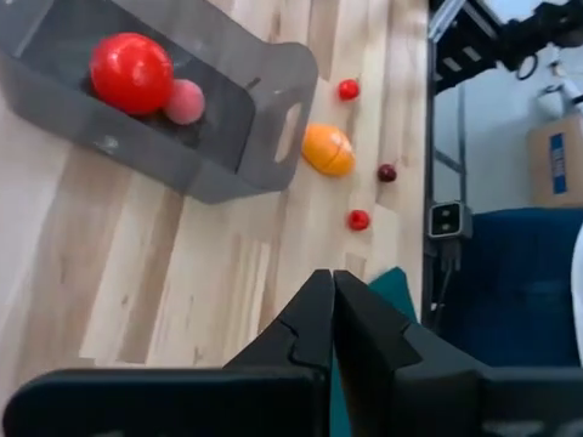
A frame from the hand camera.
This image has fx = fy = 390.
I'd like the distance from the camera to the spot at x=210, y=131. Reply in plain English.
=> The estimated depth of the spot at x=210, y=131 from the camera is 13.9 inches.
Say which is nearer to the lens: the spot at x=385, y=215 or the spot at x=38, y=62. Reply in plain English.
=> Of the two, the spot at x=385, y=215 and the spot at x=38, y=62, the one nearest the camera is the spot at x=38, y=62.
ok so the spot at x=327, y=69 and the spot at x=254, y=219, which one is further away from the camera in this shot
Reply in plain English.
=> Between the spot at x=327, y=69 and the spot at x=254, y=219, the one lying at greater depth is the spot at x=327, y=69.
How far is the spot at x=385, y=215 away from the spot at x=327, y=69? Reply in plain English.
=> A straight line from the spot at x=385, y=215 to the spot at x=327, y=69 would be 7.4 inches long.
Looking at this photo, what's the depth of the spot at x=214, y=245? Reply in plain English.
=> Relative to the camera, the spot at x=214, y=245 sits at a depth of 13.1 inches.
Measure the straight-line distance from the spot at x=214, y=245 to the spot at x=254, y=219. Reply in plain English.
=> As the crow flies, the spot at x=214, y=245 to the spot at x=254, y=219 is 1.9 inches.
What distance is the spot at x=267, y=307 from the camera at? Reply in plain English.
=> From where the picture was taken, the spot at x=267, y=307 is about 13.8 inches away.
